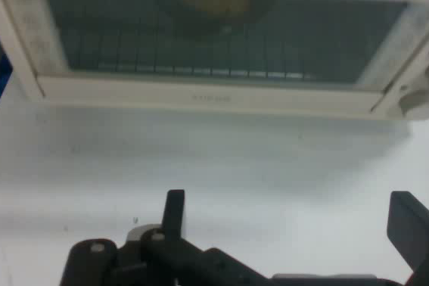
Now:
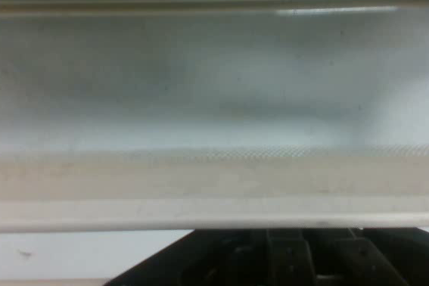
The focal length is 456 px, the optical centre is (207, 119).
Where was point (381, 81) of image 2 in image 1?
[331, 166]
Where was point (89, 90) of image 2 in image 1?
[134, 162]
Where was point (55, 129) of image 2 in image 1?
[109, 187]
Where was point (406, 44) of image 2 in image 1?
[346, 143]
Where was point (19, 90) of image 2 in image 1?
[85, 160]
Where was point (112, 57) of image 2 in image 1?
[151, 141]
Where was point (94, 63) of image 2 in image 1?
[138, 145]
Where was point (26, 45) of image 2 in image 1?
[93, 131]
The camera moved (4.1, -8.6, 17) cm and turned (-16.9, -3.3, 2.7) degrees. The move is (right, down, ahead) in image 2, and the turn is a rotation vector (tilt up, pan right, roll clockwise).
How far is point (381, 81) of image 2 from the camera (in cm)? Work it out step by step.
In image 1: (331, 166)
Lens distortion: small
Without the rotation = (331, 166) rotated by (16.9, 3.3, -2.7) degrees = (361, 23)
Disparity in y = 23 - 81 = -58 px
Pixels from centre = 23 - 119 = -96 px
Depth = (focal length × move down - pixels from centre × move ahead) / disparity = (456 × (-8.6) - (-96) × 17) / (-58) = (-3921.6 - (-1632)) / (-58) = -2289.6 / (-58) = 39.5 cm
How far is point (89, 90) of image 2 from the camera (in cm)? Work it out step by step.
In image 1: (134, 162)
Lens distortion: small
Without the rotation = (134, 162) rotated by (16.9, 3.3, -2.7) degrees = (159, 29)
Disparity in x = 159 - 89 = 70 px
Pixels from centre = 159 - 207 = -48 px
Depth = (focal length × move right - pixels from centre × move ahead) / disparity = (456 × 4.1 - (-48) × 17) / 70 = (1869.6 - (-816)) / 70 = 2685.6 / 70 = 38.4 cm
